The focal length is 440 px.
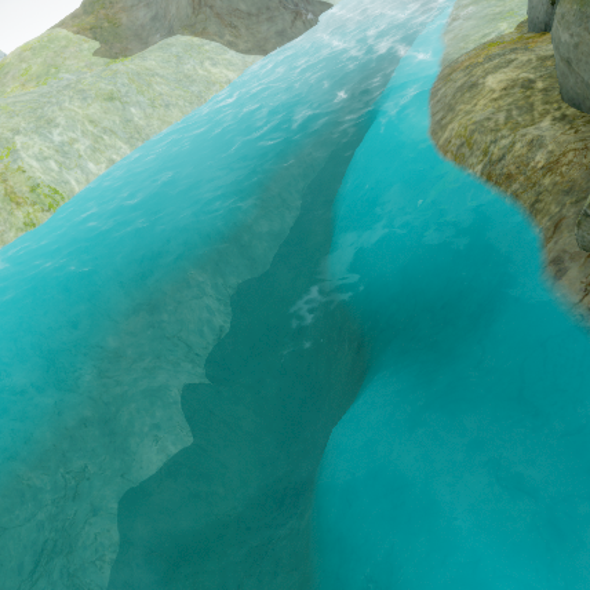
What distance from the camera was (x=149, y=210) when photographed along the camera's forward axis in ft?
73.3

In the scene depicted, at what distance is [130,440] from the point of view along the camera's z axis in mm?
15632

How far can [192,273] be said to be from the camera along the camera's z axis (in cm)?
2117

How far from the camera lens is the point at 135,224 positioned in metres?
21.7

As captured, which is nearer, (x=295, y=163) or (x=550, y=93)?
(x=550, y=93)

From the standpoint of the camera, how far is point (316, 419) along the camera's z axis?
1810 centimetres

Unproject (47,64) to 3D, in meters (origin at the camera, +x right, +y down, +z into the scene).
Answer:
(-19.49, -18.16, 32.12)

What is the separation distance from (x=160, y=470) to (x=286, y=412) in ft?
20.6

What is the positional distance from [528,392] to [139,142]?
23.6 m

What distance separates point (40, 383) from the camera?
638 inches

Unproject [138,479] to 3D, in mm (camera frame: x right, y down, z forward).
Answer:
(-5517, 6413, 14972)

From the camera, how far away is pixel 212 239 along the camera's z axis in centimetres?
2193

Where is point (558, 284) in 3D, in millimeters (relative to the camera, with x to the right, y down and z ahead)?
(4605, -197, 8465)

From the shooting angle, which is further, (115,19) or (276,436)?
(115,19)

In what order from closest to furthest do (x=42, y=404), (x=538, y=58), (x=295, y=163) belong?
(x=538, y=58), (x=42, y=404), (x=295, y=163)

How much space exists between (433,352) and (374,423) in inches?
96.5

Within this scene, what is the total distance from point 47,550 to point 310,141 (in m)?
25.0

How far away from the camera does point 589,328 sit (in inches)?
306

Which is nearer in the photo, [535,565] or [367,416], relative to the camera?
[535,565]

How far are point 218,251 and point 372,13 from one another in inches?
1119

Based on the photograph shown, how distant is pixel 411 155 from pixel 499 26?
8.39 metres

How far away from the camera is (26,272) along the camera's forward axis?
1889cm

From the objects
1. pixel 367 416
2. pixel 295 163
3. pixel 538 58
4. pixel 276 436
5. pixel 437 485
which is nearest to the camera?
pixel 437 485
